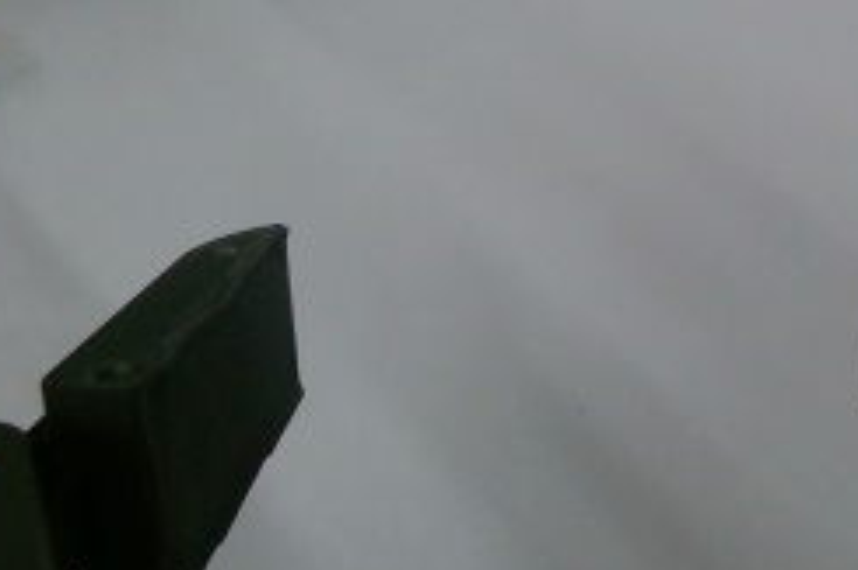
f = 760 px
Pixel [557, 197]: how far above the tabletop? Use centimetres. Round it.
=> 0 cm
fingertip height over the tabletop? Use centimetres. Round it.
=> 7 cm
